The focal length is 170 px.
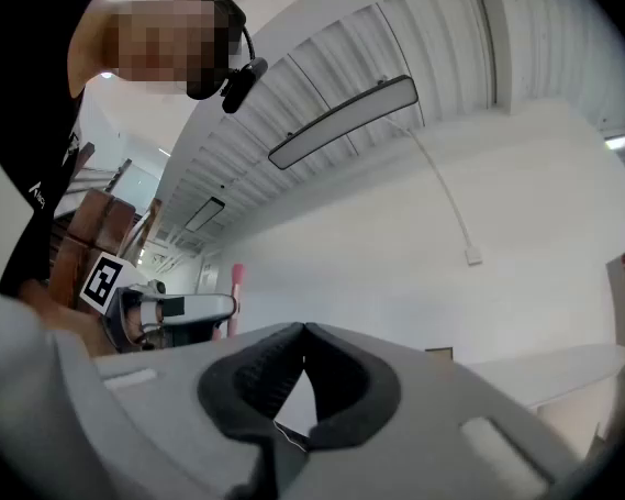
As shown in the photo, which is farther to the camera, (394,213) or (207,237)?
(207,237)

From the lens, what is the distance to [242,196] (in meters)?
2.162

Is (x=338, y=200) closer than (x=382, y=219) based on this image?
No

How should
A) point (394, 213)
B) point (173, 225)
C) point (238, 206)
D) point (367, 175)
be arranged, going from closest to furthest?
point (394, 213) → point (367, 175) → point (238, 206) → point (173, 225)

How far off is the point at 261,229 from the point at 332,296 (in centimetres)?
132.3

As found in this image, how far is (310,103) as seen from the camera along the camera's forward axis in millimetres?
1086

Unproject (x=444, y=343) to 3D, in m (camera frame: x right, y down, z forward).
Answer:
(0.697, 0.501, 0.694)

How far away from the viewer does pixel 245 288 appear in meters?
1.833

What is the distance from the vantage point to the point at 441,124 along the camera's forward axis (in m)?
1.048

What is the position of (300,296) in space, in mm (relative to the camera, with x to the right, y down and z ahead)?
(-98, 384, 1353)

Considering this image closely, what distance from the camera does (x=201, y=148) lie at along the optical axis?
1406 mm

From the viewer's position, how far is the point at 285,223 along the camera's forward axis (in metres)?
1.815

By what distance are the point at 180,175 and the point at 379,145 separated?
236.3cm

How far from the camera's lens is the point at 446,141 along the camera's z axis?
990 mm

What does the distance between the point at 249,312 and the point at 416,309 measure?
4.999 ft

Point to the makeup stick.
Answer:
(237, 291)

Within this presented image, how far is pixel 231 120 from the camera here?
117.0 centimetres

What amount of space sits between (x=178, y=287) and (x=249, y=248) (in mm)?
3441
